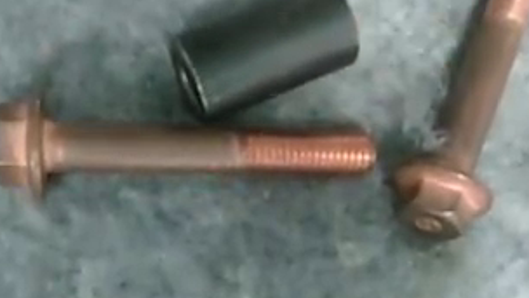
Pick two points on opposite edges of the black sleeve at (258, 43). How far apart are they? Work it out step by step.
Actual size ≈ 3.7 cm
Endpoints: (176, 77), (350, 7)
Size in the image = √((350 - 176)² + (77 - 7)²) = 188 px
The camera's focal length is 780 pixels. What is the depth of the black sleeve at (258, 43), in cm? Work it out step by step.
Distance = focal length × actual size / size in the image = 780 × 3.7 / 188 = 15.4 cm
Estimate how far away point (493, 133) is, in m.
0.169
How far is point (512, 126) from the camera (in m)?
0.170
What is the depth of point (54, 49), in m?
0.160
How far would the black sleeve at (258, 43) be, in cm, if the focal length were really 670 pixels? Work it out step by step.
Distance = focal length × actual size / size in the image = 670 × 3.7 / 188 = 13.2 cm
